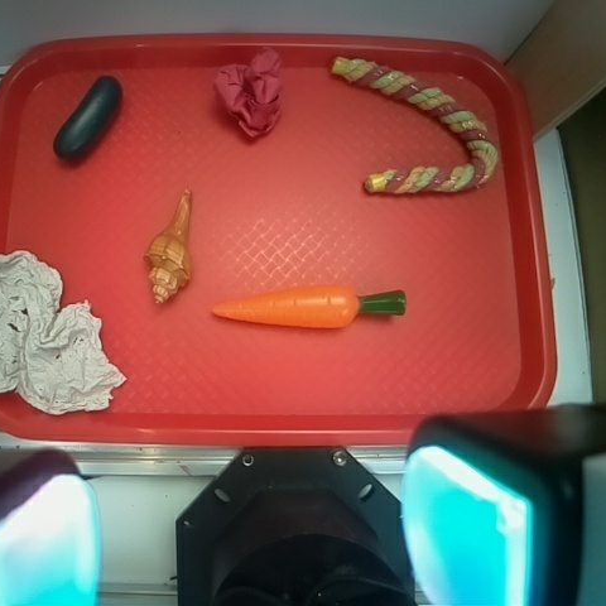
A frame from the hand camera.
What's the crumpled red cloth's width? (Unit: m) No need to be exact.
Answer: It's about 0.04 meters across.
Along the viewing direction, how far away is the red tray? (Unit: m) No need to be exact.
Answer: 0.29 meters from the camera.
